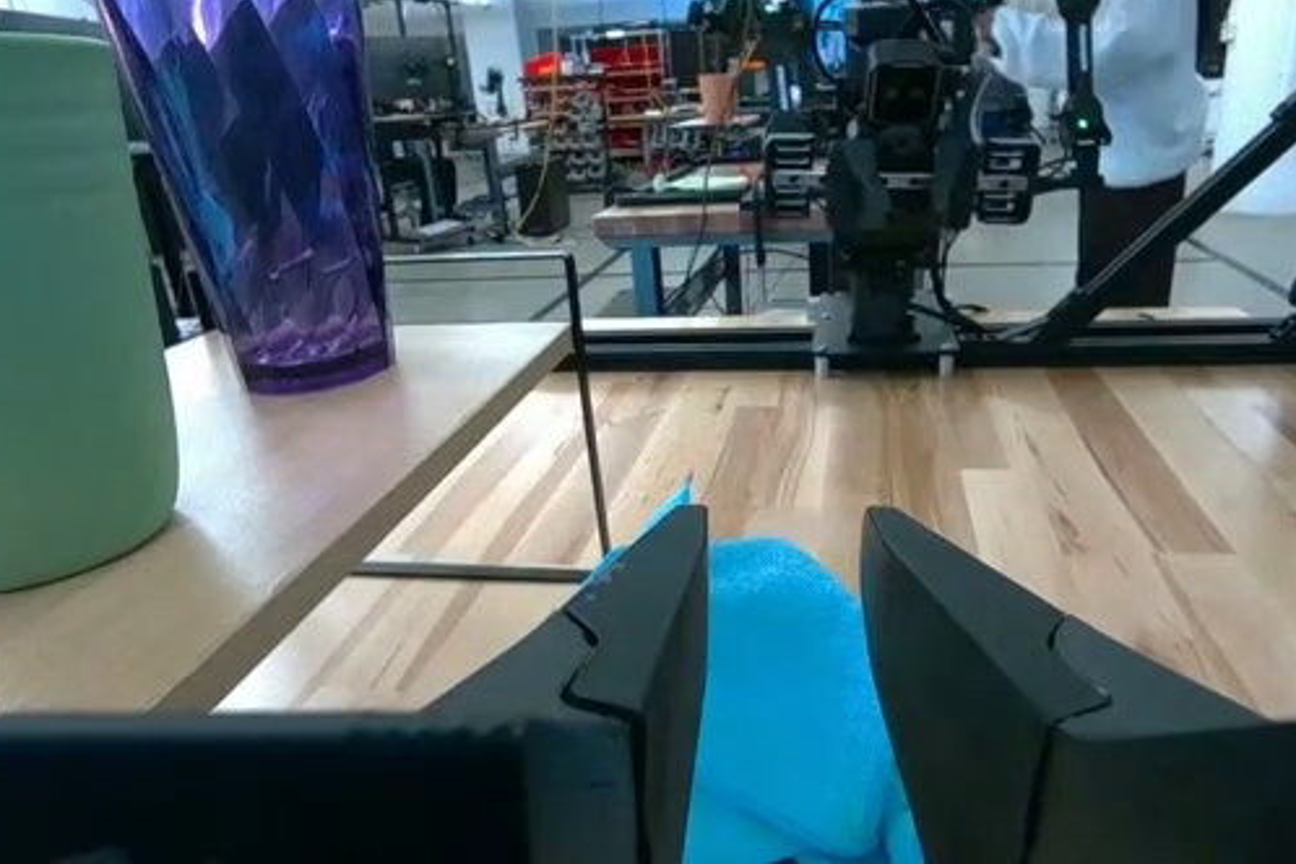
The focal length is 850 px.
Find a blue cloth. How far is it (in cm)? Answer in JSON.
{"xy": [800, 797], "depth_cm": 28.6}
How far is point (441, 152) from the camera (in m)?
5.039
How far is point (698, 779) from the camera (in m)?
0.308
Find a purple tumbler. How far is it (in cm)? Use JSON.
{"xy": [232, 16], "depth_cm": 28.3}
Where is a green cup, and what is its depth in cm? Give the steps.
Position in the image: (29, 435)
Endpoints: (31, 37), (31, 584)
Size in the image = 584 - 37 = 547 px
True size ≈ 12.5 cm
Distance from the camera = focal length · true size / size in the image = 850 · 12.5 / 547 = 19.4 cm
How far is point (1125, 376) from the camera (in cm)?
70.0
